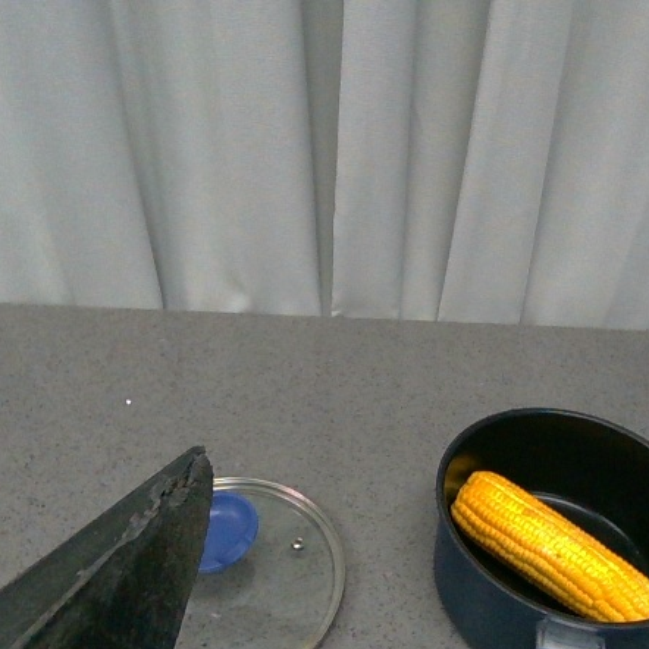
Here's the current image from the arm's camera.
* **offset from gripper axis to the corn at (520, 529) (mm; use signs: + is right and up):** (68, -208)
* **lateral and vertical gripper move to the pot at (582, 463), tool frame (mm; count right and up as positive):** (130, -219)
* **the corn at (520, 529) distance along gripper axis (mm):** 186
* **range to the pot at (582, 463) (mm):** 439
